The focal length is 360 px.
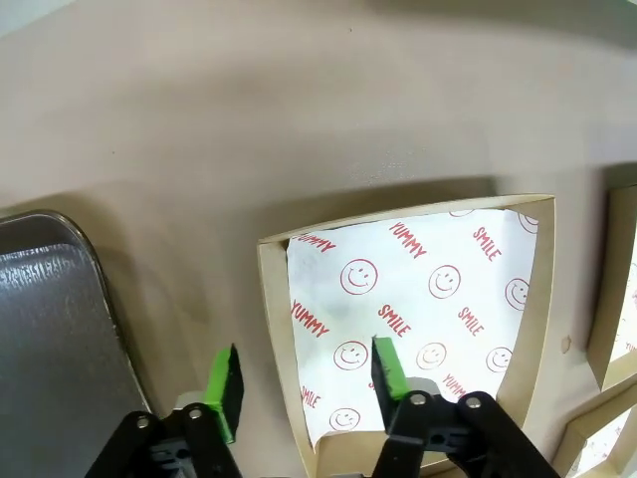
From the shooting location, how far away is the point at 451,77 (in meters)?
0.15

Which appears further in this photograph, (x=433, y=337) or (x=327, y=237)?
(x=433, y=337)

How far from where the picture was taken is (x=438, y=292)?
0.593ft

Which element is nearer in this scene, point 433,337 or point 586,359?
point 433,337

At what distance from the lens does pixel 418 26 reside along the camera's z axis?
14.6 cm

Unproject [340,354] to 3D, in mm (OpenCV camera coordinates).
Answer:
(15, 57, 185)

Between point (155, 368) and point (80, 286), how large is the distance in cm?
6.1

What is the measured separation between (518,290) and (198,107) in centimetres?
18.9

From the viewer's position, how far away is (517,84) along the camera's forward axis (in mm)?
157

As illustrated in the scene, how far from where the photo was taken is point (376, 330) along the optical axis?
0.18 meters

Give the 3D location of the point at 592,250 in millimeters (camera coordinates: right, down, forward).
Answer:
(184, 3, 187)

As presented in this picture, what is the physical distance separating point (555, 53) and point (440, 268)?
0.477 ft

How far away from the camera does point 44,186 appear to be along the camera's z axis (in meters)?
0.15

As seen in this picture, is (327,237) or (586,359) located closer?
(327,237)

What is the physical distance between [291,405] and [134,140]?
0.15 metres

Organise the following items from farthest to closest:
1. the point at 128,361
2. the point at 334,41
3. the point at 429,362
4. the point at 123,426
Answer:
the point at 429,362 → the point at 128,361 → the point at 334,41 → the point at 123,426

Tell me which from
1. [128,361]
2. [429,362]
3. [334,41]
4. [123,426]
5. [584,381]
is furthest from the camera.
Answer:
[584,381]

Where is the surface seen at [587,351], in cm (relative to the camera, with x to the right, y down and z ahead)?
(20.8, 7.9, 20.9)

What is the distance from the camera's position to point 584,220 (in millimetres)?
181

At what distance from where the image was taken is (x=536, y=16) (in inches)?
5.76

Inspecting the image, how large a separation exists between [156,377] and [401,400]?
141 millimetres

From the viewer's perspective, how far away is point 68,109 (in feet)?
0.46

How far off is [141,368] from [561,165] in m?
0.27
